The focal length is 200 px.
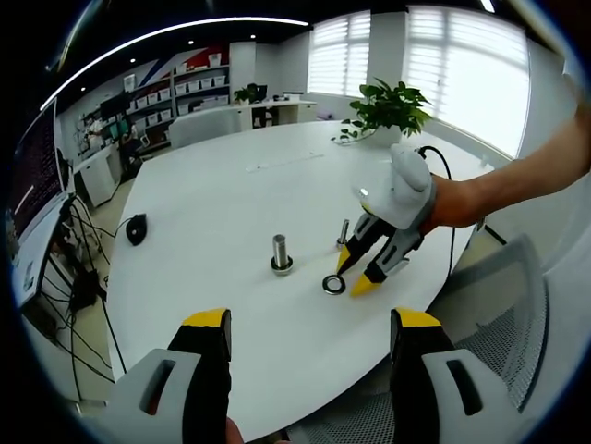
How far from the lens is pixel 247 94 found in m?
2.398

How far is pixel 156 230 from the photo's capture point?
1.195 feet

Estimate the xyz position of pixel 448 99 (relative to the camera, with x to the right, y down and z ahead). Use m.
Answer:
(1.822, -1.613, 1.579)

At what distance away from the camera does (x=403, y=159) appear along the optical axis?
146mm

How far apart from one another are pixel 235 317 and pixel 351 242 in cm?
20.0

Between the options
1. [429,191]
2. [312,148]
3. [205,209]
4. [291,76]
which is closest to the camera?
[429,191]

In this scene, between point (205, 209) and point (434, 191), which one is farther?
point (205, 209)

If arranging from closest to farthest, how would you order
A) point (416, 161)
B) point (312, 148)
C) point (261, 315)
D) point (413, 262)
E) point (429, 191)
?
1. point (416, 161)
2. point (429, 191)
3. point (261, 315)
4. point (413, 262)
5. point (312, 148)

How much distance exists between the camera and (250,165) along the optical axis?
0.629 meters

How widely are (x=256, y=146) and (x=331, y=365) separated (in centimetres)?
83.1

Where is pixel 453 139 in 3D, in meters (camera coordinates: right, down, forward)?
(1.866, -1.093, 1.741)

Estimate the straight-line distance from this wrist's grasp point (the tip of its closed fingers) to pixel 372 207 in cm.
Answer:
11.7

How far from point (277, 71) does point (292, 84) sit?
71.8cm

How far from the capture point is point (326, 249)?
1.140ft

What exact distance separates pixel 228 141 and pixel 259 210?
0.670 m

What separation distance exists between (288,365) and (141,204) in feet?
1.957

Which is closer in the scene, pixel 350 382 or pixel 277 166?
pixel 350 382

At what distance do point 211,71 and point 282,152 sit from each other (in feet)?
13.584

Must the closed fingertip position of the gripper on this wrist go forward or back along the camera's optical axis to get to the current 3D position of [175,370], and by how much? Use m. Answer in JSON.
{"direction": "back", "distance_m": 0.068}

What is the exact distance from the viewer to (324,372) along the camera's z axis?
189 mm

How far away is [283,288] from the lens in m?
0.284

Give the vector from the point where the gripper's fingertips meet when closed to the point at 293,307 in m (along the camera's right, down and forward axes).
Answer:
(-0.020, 0.056, 0.144)

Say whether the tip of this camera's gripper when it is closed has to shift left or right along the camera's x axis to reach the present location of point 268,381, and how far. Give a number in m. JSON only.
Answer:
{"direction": "left", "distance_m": 0.047}

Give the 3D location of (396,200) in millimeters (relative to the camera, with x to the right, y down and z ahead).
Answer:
(84, -24, 165)

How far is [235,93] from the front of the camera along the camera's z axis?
2.365 meters

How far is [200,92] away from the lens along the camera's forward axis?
117.55 inches

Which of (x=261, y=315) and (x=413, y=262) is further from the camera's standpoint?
(x=413, y=262)
